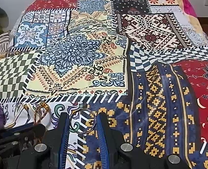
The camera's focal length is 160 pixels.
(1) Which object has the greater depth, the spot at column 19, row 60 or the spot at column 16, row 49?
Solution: spot at column 16, row 49
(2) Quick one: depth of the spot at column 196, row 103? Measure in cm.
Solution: 15.9
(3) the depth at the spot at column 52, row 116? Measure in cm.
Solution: 21.2
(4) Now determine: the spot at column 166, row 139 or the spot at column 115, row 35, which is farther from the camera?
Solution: spot at column 115, row 35
